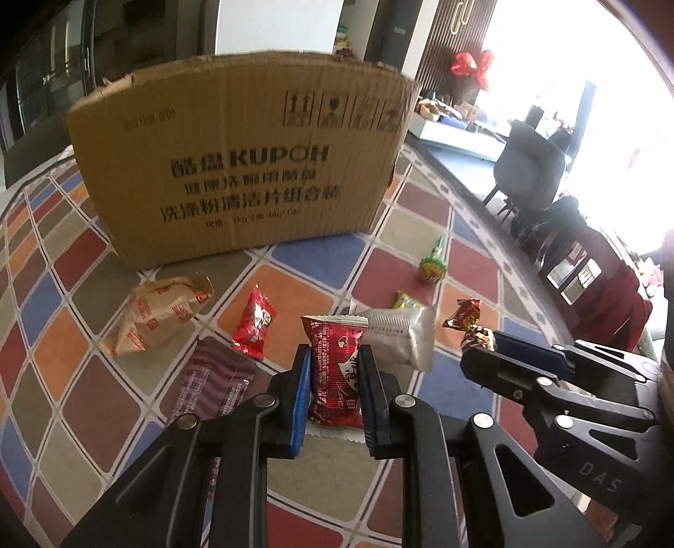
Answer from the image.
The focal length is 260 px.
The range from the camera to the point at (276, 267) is 20.5 centimetres.
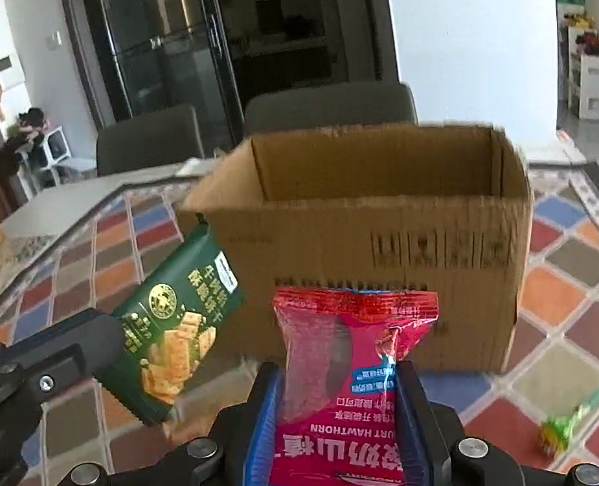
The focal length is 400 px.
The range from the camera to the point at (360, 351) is 10.6 centimetres.
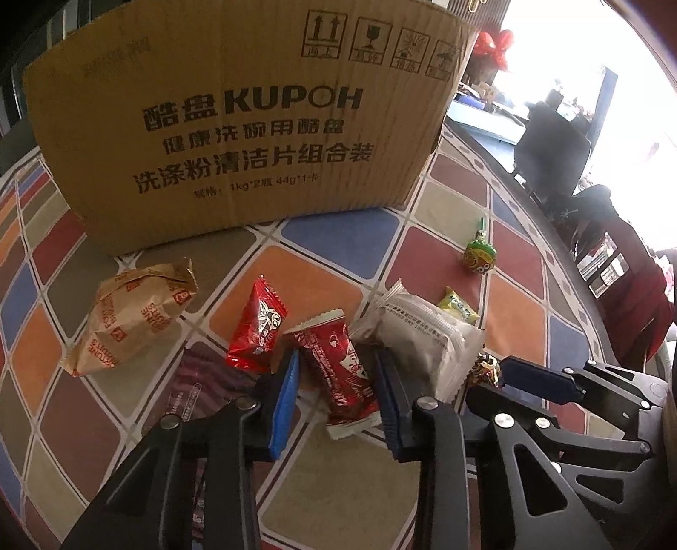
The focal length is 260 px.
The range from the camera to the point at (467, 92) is 165.0 centimetres.
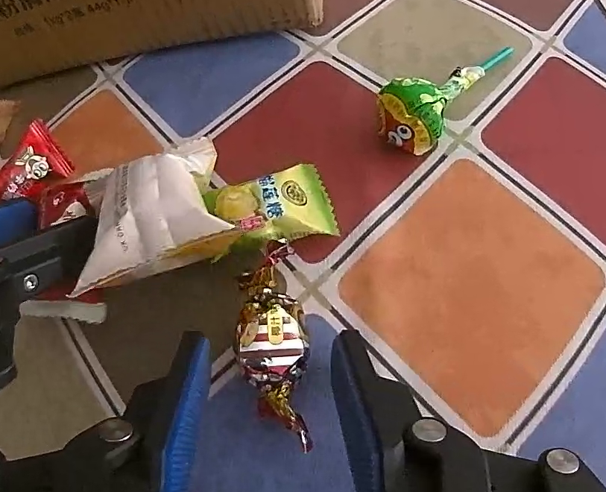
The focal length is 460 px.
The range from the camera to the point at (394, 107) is 13.8 centimetres.
